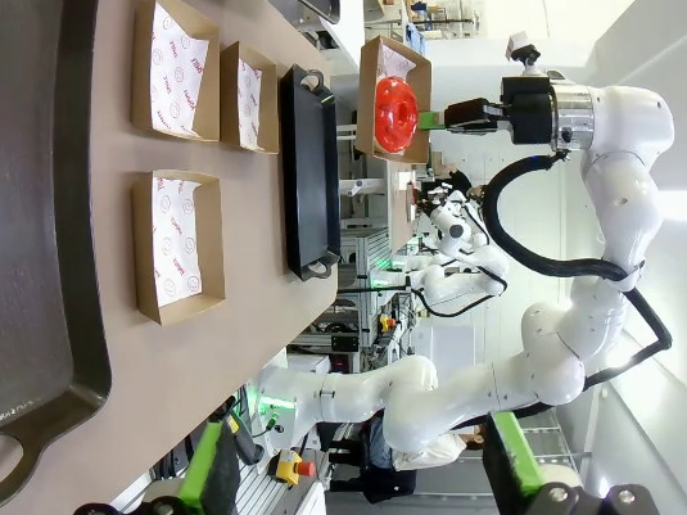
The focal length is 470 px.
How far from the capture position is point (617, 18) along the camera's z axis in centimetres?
302.7

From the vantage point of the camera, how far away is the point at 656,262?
9.492 ft

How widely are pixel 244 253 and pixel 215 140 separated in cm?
17.6

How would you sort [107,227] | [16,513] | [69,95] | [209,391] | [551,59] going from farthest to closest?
[551,59]
[209,391]
[107,227]
[69,95]
[16,513]

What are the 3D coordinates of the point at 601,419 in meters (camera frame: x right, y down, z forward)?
(2.537, 1.584, 3.891)

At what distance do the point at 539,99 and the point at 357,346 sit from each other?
2.226 m

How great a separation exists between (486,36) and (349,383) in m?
4.013

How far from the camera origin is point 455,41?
13.204 feet

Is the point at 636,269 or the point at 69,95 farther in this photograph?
the point at 636,269

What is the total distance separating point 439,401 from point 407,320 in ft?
7.106

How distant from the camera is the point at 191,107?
1.639 feet

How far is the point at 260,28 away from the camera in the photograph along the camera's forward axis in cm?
67.5

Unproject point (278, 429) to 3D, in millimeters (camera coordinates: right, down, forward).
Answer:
(-152, 392, 1006)

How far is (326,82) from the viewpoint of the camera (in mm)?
1032

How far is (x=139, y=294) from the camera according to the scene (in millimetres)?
414

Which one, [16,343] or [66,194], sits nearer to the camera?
[16,343]

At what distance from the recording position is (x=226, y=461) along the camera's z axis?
0.119 meters

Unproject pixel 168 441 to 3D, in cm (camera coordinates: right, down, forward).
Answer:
(-18.8, 19.4, 44.7)

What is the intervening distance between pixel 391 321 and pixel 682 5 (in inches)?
109.81

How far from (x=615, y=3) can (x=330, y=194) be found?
157.93 inches

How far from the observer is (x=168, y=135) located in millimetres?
452

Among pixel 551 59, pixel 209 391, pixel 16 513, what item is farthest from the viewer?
pixel 551 59

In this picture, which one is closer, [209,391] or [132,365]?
[132,365]
